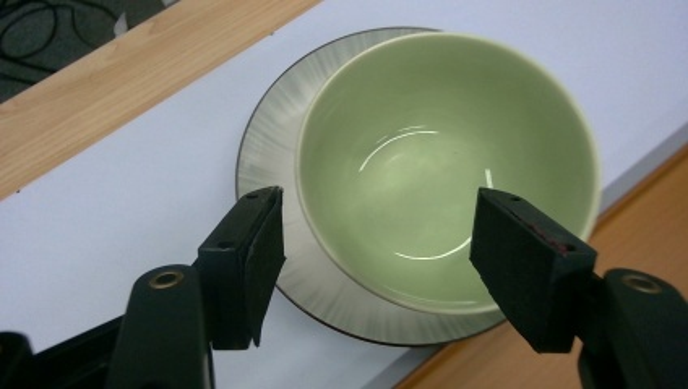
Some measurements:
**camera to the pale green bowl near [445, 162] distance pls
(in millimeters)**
210 millimeters

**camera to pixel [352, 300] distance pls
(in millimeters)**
185 millimeters

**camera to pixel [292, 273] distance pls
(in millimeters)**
186 millimeters

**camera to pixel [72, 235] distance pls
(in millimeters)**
214 millimeters

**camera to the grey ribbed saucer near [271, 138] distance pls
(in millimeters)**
210 millimeters

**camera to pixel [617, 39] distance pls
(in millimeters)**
240 millimeters

